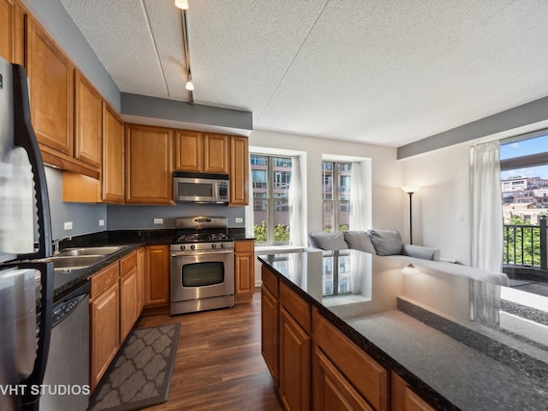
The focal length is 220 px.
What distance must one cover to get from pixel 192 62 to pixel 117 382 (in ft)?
9.15

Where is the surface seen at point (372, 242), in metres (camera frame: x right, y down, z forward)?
(1.80, 0.68, 4.14)

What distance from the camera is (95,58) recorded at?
188cm

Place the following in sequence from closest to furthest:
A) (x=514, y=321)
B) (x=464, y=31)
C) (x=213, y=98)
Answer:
(x=514, y=321) < (x=464, y=31) < (x=213, y=98)

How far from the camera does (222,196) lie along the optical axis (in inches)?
121

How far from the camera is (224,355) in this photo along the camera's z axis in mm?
1915

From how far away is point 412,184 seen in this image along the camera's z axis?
15.5 feet

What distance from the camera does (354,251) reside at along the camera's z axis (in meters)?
2.05

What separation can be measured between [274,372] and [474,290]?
1260 mm

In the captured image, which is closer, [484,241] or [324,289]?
[324,289]

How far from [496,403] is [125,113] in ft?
11.0

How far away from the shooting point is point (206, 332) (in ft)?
7.47

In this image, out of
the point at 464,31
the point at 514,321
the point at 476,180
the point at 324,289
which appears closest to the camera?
the point at 514,321

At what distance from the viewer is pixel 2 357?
0.51 m

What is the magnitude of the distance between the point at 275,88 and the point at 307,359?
2.56 meters

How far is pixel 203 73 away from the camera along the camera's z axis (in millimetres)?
2191

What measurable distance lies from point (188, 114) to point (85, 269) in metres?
2.17

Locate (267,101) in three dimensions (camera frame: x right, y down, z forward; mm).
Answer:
(-102, -1348, 2794)

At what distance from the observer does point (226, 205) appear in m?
3.42

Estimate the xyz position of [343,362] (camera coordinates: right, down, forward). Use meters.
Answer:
(0.25, 0.57, 0.80)

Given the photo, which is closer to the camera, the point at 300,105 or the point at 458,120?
the point at 300,105

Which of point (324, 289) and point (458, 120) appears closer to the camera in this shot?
point (324, 289)

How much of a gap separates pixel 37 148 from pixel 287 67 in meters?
2.13
